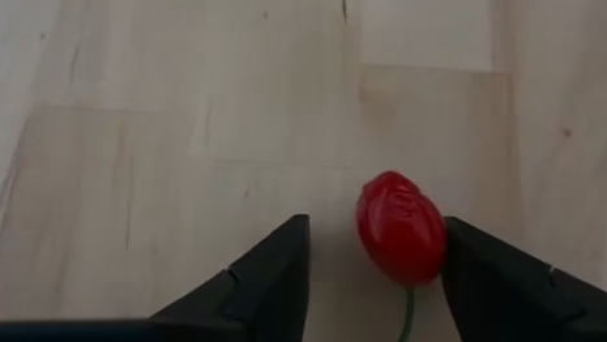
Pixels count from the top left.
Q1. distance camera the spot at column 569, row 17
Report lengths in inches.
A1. 5.0

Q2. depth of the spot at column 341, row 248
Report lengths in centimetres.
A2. 11.2

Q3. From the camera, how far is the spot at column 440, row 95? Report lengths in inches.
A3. 4.8

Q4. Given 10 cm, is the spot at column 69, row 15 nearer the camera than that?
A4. no

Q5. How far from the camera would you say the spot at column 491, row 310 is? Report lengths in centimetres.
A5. 7.4

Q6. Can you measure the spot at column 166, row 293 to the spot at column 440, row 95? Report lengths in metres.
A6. 0.093

